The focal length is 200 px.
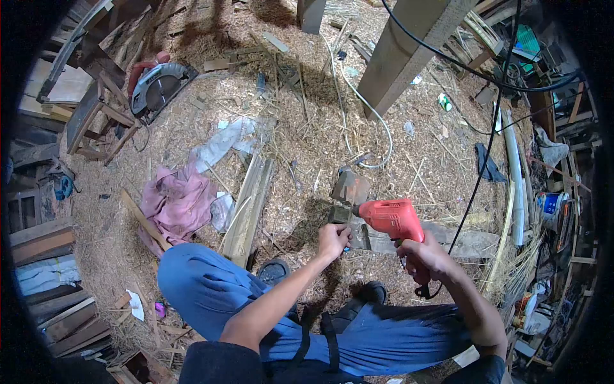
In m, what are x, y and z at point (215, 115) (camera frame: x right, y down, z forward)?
(-0.328, -0.279, 0.598)

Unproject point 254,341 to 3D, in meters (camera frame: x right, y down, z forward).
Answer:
(-0.078, 0.216, 0.221)

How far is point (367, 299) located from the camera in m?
0.581

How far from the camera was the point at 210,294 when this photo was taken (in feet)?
0.810

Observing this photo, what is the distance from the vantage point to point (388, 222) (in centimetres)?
35.2

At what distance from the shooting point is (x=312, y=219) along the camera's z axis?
0.595 m

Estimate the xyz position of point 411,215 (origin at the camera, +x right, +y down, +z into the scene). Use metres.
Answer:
(0.189, 0.037, 0.325)

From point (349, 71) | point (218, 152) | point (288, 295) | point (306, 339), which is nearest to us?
point (288, 295)

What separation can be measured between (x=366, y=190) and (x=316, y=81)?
41.6 cm

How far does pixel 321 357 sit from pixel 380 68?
28.53 inches

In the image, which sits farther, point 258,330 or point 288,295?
point 288,295

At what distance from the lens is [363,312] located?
504 mm

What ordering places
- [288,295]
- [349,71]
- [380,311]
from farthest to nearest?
[349,71]
[380,311]
[288,295]

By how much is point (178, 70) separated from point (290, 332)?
0.896 meters

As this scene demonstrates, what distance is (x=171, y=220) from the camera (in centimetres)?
50.0

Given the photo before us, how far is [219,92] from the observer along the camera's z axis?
59.6cm

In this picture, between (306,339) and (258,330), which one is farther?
(306,339)

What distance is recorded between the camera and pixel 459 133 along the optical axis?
69.4cm

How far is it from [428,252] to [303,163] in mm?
429

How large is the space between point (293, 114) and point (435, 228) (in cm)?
60.9

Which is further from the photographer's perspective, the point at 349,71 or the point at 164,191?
the point at 349,71

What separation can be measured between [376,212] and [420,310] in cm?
31.7

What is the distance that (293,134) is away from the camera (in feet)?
1.931
